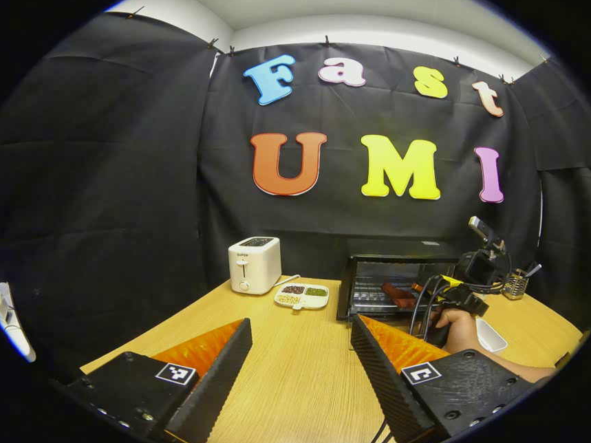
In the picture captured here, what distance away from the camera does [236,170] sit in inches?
34.98

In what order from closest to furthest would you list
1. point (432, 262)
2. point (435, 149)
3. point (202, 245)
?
point (432, 262)
point (435, 149)
point (202, 245)

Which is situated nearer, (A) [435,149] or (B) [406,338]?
(B) [406,338]

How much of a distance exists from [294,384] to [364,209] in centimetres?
71.9

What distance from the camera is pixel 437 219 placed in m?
0.76

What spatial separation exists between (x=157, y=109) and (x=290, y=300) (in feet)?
2.97

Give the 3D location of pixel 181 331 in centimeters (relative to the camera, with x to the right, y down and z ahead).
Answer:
(-25.7, 27.5, 38.6)

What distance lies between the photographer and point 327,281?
74.2cm

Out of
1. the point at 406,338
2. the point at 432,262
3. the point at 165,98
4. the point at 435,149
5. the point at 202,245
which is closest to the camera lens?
the point at 406,338

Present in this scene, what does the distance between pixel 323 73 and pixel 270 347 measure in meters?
1.21

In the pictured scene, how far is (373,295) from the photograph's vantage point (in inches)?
20.99

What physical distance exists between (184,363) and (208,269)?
989 mm

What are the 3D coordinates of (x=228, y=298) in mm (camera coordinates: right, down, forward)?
(-198, 252, 583)

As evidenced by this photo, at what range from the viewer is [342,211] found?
84.2 centimetres

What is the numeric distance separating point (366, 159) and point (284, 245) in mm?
520

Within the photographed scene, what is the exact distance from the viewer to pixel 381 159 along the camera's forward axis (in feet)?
2.66

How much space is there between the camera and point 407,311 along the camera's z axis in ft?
1.45

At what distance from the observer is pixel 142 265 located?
0.66 m

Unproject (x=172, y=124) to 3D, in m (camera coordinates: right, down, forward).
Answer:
(-0.495, -0.440, 0.700)

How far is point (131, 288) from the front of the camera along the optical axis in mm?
607

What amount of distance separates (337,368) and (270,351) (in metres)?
0.14

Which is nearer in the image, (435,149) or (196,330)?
(196,330)

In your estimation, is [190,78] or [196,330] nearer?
[196,330]
